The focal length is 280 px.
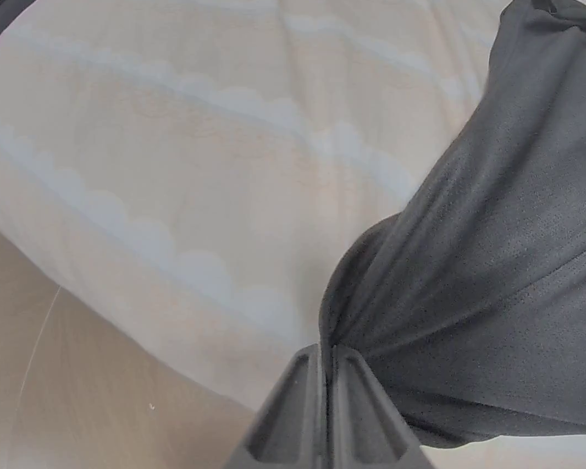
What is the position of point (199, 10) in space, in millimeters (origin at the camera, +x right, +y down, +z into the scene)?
(-66, -144, 151)

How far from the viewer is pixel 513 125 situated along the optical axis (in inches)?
4.59

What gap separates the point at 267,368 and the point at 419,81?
0.158m

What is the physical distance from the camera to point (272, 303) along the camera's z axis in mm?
108

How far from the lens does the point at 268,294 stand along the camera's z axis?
4.28 inches

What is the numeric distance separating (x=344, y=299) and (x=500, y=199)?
9.0 cm

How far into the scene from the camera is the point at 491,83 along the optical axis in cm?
12.3

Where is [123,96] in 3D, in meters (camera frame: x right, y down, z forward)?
(-0.093, -0.072, 0.132)

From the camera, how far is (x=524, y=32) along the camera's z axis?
133 mm

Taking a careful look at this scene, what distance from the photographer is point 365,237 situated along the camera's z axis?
110mm

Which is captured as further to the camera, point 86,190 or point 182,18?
point 182,18

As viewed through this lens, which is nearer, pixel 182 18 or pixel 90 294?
pixel 90 294

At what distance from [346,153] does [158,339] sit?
11.5 centimetres

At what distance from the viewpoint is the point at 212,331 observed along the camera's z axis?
11.2 centimetres

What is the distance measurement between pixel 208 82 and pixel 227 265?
0.093 m

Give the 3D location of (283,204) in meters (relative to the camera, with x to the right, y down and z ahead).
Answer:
(-0.004, -0.012, 0.115)

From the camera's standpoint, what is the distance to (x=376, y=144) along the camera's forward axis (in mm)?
120

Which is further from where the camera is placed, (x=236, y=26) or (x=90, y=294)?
(x=236, y=26)

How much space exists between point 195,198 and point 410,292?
0.318 ft

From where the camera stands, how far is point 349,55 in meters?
0.135

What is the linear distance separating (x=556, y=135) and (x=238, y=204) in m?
0.183
